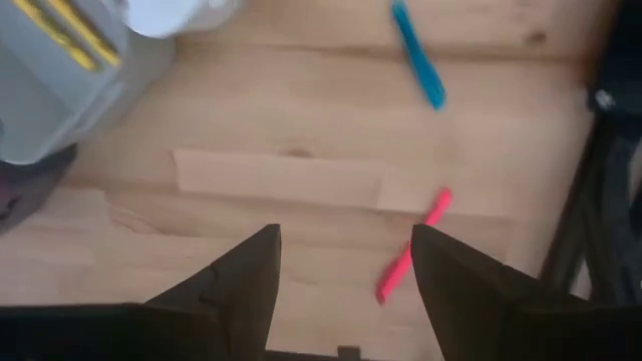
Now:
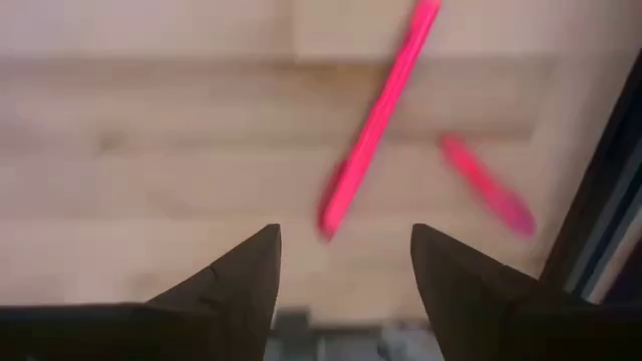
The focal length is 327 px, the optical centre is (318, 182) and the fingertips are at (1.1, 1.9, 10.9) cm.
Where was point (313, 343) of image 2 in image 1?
out of view
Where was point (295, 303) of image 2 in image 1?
[352, 343]
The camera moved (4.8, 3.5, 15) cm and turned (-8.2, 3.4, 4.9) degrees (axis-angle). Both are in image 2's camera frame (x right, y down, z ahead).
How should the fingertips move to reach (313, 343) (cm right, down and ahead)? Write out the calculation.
Same point in image 1: out of view, so can't triangulate
Depth ~ 25.6 cm
Right of the camera = (x - centre x) * depth / focal length = (313 - 318) * 25.6 / 327 = -0.4 cm
Down from the camera = (y - centre y) * depth / focal length = (343 - 182) * 25.6 / 327 = 12.6 cm
Offset = (right, down, depth) - fingertips = (-0.4, 12.6, 25.6) - (1.1, 1.9, 10.9) = (-1.5, 10.7, 14.7) cm
Between the fingers? no
